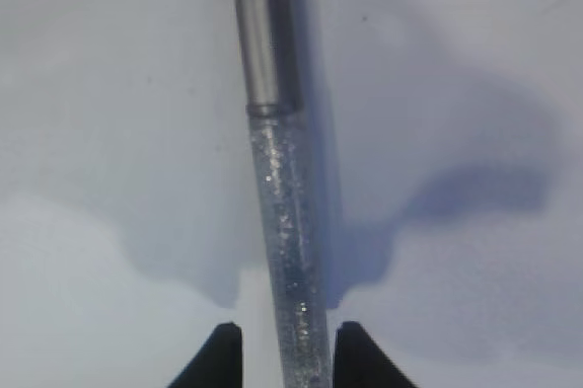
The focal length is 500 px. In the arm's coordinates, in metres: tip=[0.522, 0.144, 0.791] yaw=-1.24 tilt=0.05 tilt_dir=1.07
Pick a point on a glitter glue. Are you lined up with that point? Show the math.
Glitter glue: at (293, 305)
Spot straight below the gripper: (289, 327)
Offset right in the image: about 0.001 m
Offset up in the image: about 0.007 m
Image right, in the arm's axes = (cos(yaw), sin(yaw)) = (cos(-1.24), sin(-1.24)) = (0.325, -0.946)
Image up, in the arm's axes = (-sin(yaw), cos(yaw)) = (0.946, 0.325)
Move = offset right * image right + offset up * image up = 0.001 * (0.325, -0.946) + 0.007 * (0.946, 0.325) = (0.007, 0.001) m
New position = tip + move = (0.522, 0.144) + (0.007, 0.001) = (0.529, 0.145) m
Length of the move = sqrt(0.007^2 + 0.001^2) = 0.007 m
Lined up (within 0.02 m)? 0.007 < 0.02, so yes
